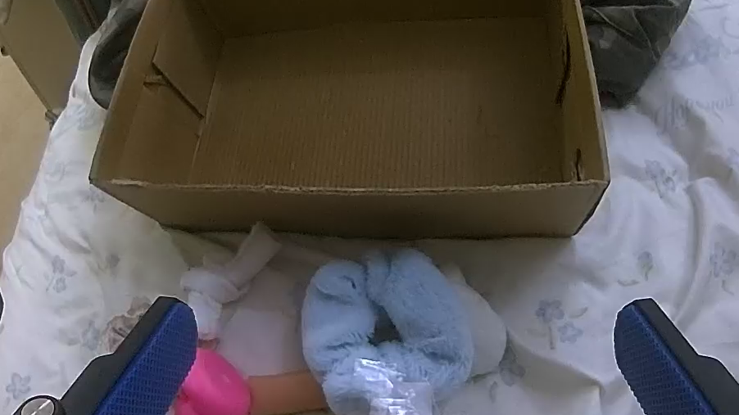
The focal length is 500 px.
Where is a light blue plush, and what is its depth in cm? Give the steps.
Pixel: (401, 286)
Endpoints: (302, 343), (466, 315)
Size in the image = √((466 - 302)² + (343 - 315)²) = 166 px
Real size ≈ 8.2 cm
Distance from the camera = focal length × real size / size in the image = 500 × 8.2 / 166 = 24.7 cm
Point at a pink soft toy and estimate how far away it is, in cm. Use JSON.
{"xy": [210, 403], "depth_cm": 22.0}
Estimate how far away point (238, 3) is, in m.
0.375
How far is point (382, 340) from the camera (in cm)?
24.3
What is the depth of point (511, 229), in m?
0.282
